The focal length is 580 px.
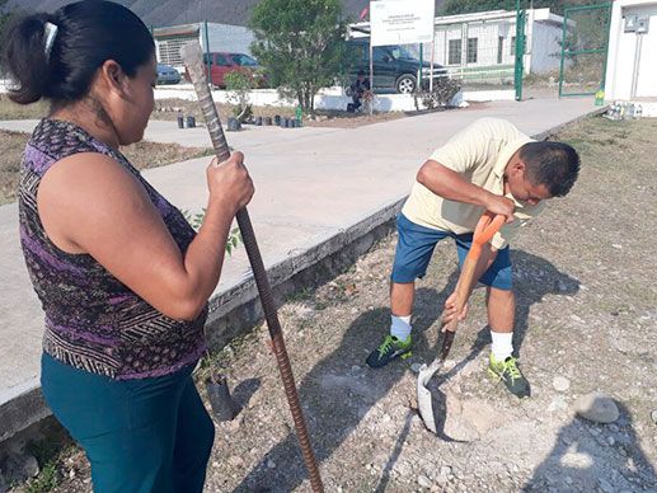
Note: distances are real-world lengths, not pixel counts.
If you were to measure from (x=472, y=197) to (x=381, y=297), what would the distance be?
1.47m

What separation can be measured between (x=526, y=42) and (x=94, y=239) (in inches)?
1116

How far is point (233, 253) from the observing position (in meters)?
3.71

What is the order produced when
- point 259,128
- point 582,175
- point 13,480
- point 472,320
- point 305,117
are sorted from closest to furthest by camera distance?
1. point 13,480
2. point 472,320
3. point 582,175
4. point 259,128
5. point 305,117

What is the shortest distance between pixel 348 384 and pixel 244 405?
1.73 feet

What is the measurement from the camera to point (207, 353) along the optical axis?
2861 mm

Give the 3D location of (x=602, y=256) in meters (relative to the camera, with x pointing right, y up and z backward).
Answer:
(2.13, -0.07, -4.47)

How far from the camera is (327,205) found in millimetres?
4844

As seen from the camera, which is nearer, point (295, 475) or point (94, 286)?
point (94, 286)

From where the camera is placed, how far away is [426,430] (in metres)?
2.62

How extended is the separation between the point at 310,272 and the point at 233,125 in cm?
836

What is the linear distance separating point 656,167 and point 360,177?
431cm

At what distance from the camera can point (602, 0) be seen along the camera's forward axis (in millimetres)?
26427

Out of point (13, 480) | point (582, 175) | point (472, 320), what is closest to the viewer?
point (13, 480)

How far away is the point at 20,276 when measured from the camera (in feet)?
11.3

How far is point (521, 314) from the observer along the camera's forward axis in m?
3.51

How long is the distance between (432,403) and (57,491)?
5.43 feet

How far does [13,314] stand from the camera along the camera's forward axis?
115 inches

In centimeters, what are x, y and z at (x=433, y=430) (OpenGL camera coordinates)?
(48, -83, -260)

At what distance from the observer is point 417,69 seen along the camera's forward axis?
17.1 metres

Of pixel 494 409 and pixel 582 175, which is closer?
pixel 494 409

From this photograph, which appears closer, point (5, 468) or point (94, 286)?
point (94, 286)

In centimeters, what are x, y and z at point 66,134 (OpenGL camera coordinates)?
(-54, 23, -118)
